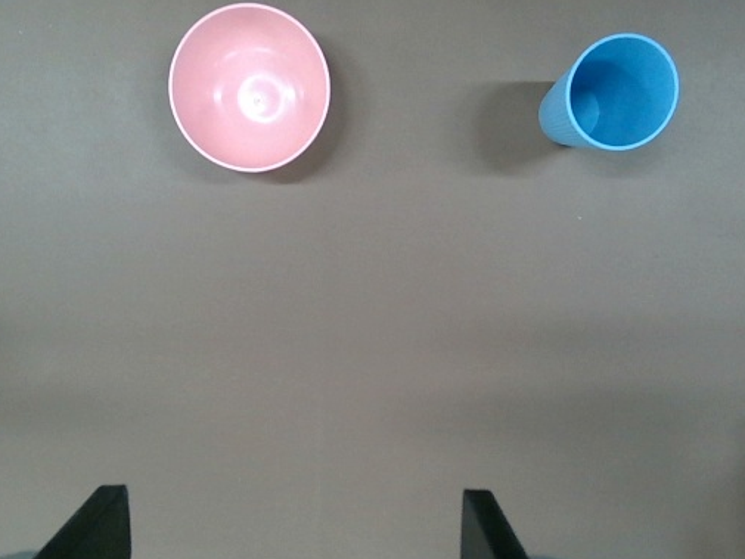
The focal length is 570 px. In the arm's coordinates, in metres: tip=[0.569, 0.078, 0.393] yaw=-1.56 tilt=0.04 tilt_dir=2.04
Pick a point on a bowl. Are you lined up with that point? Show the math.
Bowl: at (248, 81)
Spot straight below the gripper: (338, 301)
Error right in the picture ≈ -0.078 m
Error up in the picture ≈ 0.204 m
Picture right, in the arm's axes = (cos(yaw), sin(yaw)) = (cos(-1.56), sin(-1.56)) = (0.011, -1.000)
Picture up, in the arm's axes = (-sin(yaw), cos(yaw)) = (1.000, 0.011)
Move = error right × picture right + error up × picture up = -0.078 × (0.011, -1.000) + 0.204 × (1.000, 0.011) = (0.203, 0.080) m
Goal = tip + move = (0.569, 0.078) + (0.203, 0.080) = (0.772, 0.158) m
Distance to move = √(0.203² + 0.080²) = 0.218 m
Lined up (within 0.02 m)? 0.218 ≥ 0.02, so no
